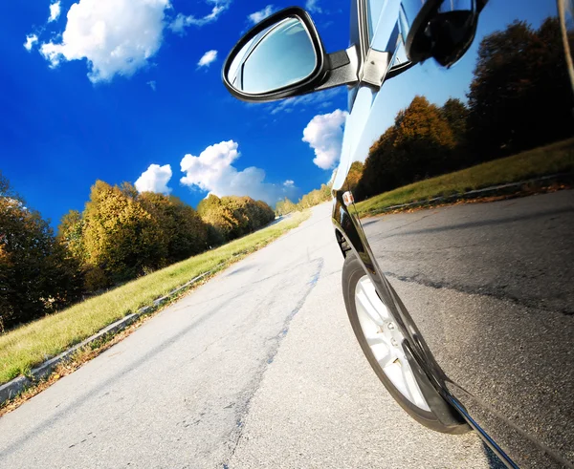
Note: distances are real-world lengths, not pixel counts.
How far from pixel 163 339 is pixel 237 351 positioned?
2.03 meters

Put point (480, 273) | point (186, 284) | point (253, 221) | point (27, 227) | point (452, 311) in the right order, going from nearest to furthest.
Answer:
point (480, 273) < point (452, 311) < point (186, 284) < point (27, 227) < point (253, 221)

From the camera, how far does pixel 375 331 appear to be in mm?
1969

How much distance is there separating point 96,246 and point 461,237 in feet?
74.1

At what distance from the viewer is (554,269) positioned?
59cm

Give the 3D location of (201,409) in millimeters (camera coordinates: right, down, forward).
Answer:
(-661, 1352, 2539)

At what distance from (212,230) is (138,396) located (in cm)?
3130

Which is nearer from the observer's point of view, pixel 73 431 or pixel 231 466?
pixel 231 466

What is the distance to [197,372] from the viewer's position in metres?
3.32

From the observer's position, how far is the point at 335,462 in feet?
5.37

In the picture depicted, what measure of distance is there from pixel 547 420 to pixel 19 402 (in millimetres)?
5552

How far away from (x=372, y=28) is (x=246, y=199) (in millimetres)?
63843

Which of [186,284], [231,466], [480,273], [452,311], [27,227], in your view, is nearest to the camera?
[480,273]

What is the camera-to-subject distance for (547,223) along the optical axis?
0.59 meters

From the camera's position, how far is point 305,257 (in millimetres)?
8578

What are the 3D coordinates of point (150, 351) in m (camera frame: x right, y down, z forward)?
(-1.88, 1.63, 4.55)

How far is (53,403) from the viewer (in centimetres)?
368

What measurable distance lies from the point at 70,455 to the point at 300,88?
299 centimetres

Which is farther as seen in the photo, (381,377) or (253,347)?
(253,347)

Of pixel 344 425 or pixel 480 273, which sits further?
pixel 344 425

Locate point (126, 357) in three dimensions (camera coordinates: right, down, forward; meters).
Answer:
(-2.27, 1.75, 4.65)

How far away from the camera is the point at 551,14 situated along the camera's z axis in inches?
20.7

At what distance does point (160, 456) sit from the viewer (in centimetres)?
210
